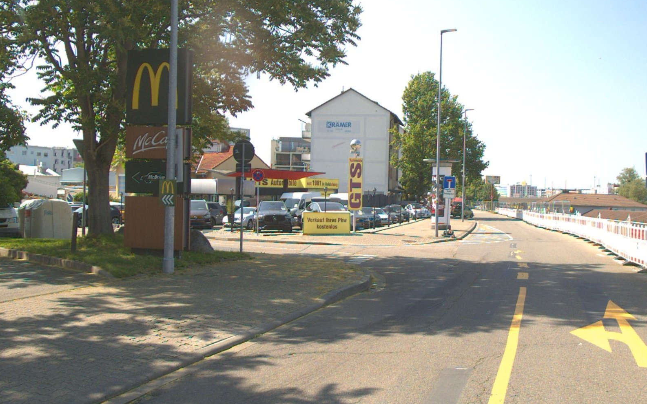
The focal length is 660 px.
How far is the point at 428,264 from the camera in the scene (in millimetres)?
17738

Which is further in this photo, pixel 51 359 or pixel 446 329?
pixel 446 329

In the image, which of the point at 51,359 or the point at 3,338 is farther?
the point at 3,338

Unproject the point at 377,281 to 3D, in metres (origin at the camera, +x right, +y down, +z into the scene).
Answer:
(1.20, 1.66, 14.42)

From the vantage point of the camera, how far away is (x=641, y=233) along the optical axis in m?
16.7

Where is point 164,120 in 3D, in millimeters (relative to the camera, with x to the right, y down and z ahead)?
(-3426, -1681, 14439)

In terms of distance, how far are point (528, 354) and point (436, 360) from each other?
104 cm

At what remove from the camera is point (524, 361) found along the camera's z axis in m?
6.90

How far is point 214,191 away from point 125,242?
44341mm

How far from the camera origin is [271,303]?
1031cm

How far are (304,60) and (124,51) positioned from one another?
5.08 metres

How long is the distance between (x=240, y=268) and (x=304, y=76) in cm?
532

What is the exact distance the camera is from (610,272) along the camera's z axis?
615 inches

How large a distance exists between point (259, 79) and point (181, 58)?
5.59m

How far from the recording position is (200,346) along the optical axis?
7.37m

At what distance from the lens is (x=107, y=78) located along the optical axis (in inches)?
618

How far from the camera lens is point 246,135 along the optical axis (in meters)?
21.0

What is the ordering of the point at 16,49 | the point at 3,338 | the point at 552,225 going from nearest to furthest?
the point at 3,338, the point at 16,49, the point at 552,225

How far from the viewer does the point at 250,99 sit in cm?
1905

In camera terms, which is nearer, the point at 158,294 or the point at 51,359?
the point at 51,359

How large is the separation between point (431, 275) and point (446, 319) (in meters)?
5.94

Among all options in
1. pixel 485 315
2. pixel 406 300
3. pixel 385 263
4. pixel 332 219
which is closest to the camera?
pixel 485 315

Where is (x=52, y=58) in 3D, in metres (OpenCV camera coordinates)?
(-6.59, -3.33, 16.40)
